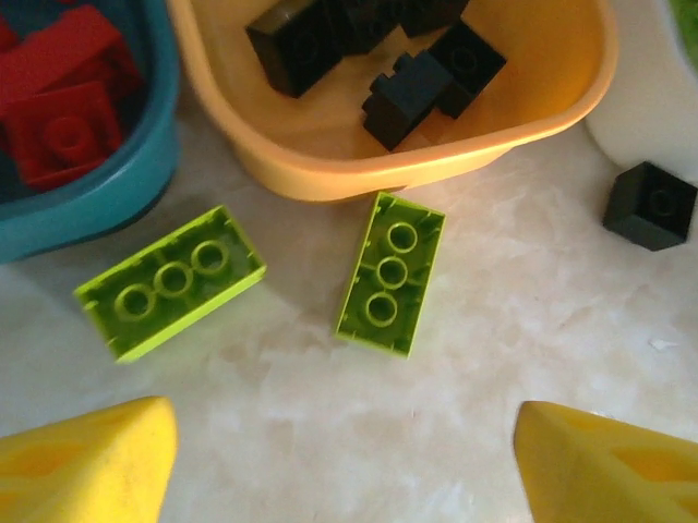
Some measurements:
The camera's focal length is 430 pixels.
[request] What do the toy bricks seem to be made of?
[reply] Plastic
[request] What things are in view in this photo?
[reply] Toy bricks, containers and yellow gripper fingers
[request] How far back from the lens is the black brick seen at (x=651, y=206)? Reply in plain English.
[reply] About 0.202 metres.
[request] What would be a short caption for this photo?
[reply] Toy bricks sorted by colour into containers
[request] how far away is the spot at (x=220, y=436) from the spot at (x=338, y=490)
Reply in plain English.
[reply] About 0.054 metres.
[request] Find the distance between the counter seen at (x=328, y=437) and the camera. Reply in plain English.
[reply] The camera is 0.180 metres from the counter seen at (x=328, y=437).
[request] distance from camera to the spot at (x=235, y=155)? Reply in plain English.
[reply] Approximately 0.199 metres.
